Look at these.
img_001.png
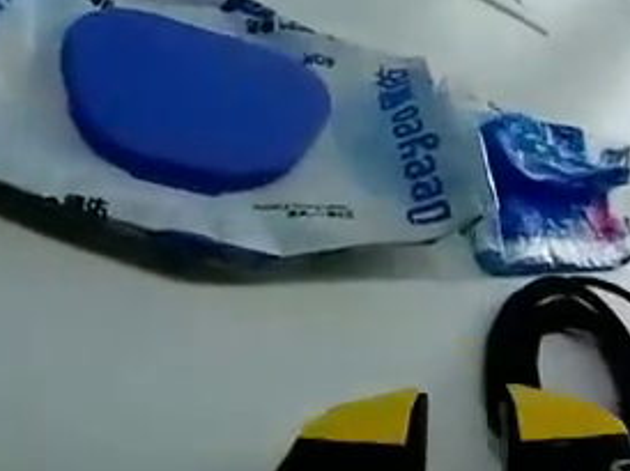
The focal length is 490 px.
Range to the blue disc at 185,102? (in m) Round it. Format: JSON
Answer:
{"value_m": 0.16}
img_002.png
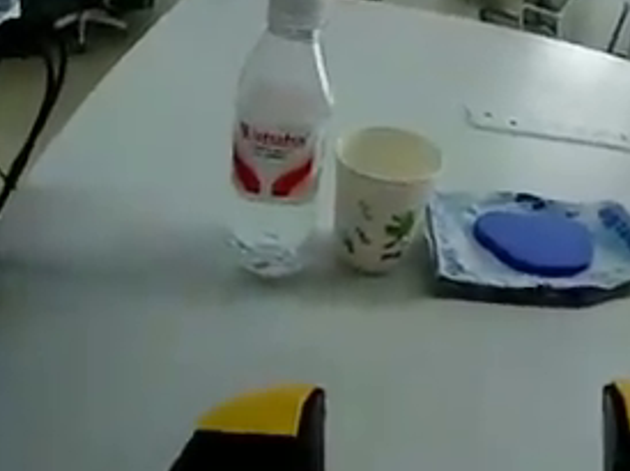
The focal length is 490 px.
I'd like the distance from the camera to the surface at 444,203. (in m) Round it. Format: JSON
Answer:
{"value_m": 0.39}
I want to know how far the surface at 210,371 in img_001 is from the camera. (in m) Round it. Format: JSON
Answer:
{"value_m": 0.13}
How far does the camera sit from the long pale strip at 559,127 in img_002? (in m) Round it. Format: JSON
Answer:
{"value_m": 0.58}
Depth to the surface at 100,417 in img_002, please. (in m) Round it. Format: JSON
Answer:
{"value_m": 0.23}
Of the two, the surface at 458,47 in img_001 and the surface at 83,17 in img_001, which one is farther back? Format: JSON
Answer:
{"value": "surface at 458,47 in img_001"}
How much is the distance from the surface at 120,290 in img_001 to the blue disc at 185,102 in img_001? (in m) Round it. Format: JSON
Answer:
{"value_m": 0.07}
